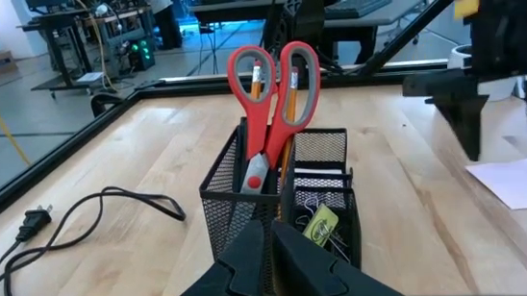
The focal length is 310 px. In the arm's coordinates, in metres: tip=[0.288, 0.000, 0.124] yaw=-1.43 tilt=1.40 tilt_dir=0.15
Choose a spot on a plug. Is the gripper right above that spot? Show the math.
Plug: at (35, 221)
Where the gripper would land: below the picture
Gap right in the picture ≈ -0.246 m
Gap up in the picture ≈ 0.189 m
Picture right, in the arm's axes = (cos(yaw), sin(yaw)) = (cos(-1.43), sin(-1.43)) = (0.140, -0.990)
Picture up, in the arm's axes = (-sin(yaw), cos(yaw)) = (0.990, 0.140)
Move = gap right × picture right + gap up × picture up = -0.246 × (0.140, -0.990) + 0.189 × (0.990, 0.140) = (0.153, 0.270) m
Target = tip + move = (0.288, 0.000) + (0.153, 0.270) = (0.441, 0.270) m
Length of the move = √(0.153² + 0.270²) = 0.310 m
Lined up (within 0.02 m)? 0.310 ≥ 0.02, so no
